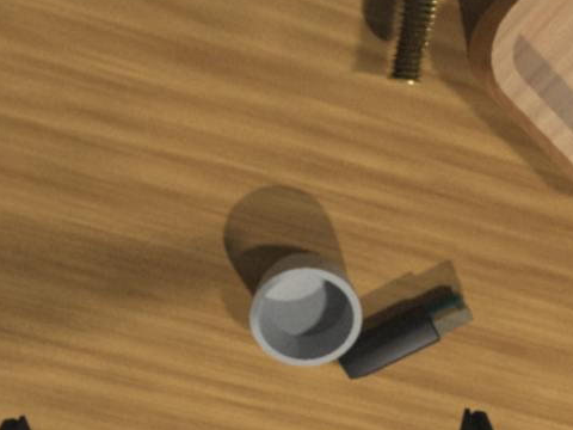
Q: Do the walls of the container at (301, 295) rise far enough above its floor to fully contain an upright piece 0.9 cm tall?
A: Yes.
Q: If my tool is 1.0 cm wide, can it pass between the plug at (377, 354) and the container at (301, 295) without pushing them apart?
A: No.
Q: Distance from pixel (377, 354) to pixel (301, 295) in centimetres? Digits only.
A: 3.8
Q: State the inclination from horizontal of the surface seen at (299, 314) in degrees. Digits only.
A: 0
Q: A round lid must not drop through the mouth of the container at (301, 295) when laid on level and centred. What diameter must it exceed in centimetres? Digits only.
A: 3.6
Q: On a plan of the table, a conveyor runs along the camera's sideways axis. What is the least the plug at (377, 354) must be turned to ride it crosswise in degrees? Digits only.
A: 55
